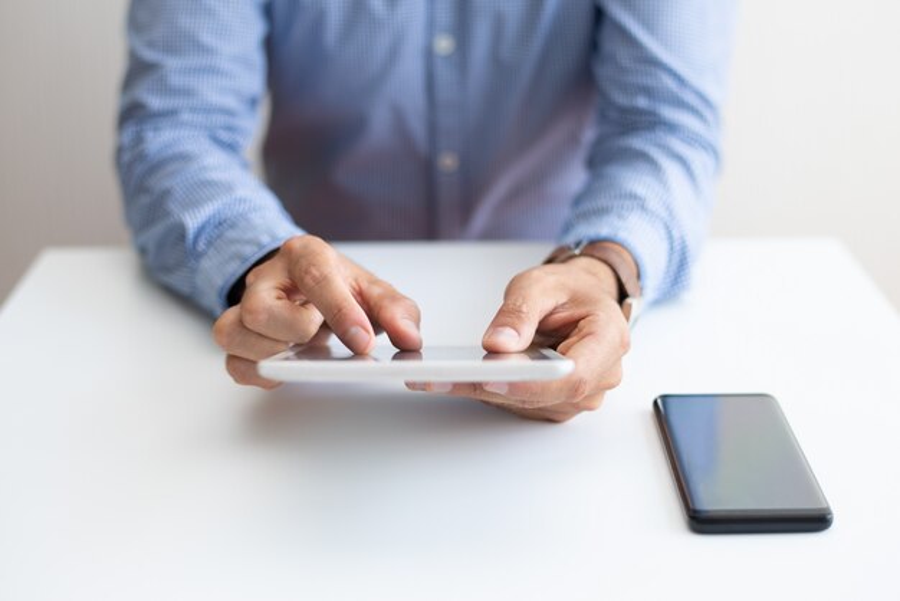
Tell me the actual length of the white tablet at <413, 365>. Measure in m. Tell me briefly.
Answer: Around 0.174 m long.
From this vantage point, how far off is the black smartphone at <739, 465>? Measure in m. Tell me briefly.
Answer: About 0.969 m.
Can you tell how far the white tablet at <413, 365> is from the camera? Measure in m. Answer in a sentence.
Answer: I'd say 0.866 m.
